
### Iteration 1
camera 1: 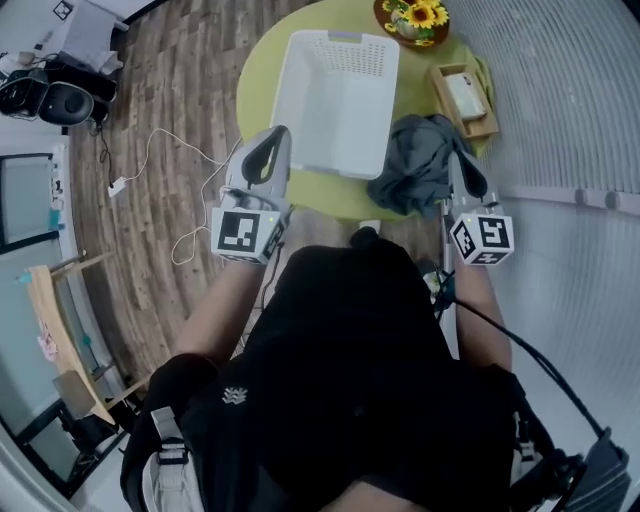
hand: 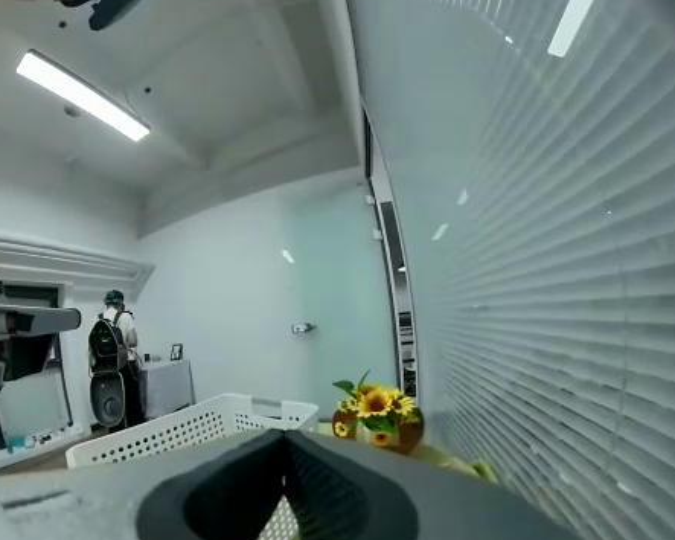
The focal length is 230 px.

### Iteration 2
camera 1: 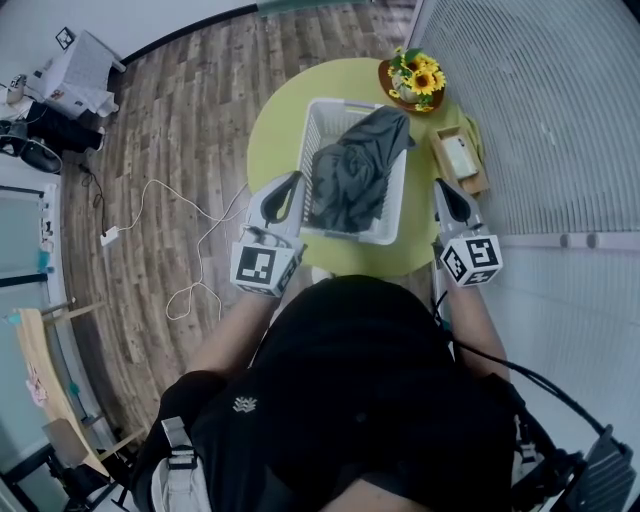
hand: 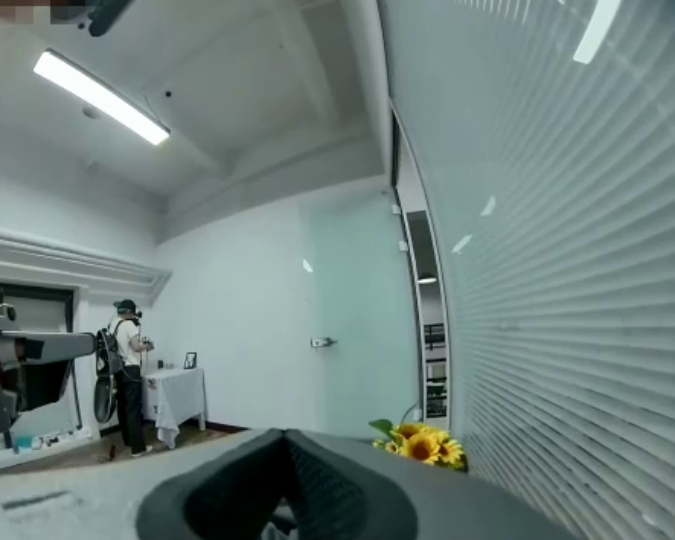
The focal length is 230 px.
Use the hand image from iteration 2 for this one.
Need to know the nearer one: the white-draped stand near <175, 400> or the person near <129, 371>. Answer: The person
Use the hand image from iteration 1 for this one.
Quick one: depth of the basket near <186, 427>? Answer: 33 cm
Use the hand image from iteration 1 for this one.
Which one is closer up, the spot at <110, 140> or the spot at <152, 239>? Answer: The spot at <110, 140>
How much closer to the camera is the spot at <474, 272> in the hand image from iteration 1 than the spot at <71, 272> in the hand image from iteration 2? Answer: 104 cm
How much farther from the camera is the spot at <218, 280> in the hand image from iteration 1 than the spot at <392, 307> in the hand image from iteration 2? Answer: 38 cm
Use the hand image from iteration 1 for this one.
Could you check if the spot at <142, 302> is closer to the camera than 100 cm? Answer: No
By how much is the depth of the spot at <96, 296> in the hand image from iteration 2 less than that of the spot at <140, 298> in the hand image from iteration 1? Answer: 68 cm
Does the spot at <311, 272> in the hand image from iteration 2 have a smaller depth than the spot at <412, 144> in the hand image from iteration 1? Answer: No
